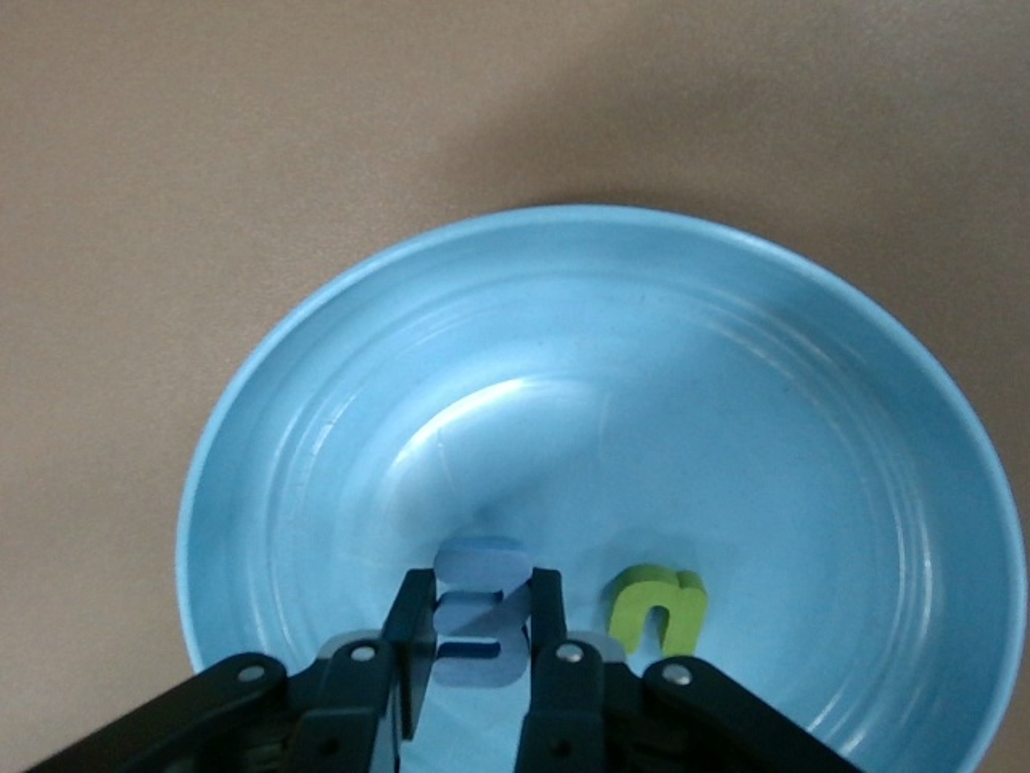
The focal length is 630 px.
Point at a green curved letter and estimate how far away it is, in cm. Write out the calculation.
Location: (659, 609)
Edges: (609, 611), (707, 611)
Size in the image = 707 - 609 = 98 px
Real size ≈ 2.5 cm
Distance = focal length * real size / size in the image = 630 * 2.5 / 98 = 16.1 cm
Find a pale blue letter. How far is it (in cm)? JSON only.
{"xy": [480, 582], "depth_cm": 15.5}
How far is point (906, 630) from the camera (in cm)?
15.3
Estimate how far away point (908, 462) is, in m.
0.141
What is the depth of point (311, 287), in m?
0.161
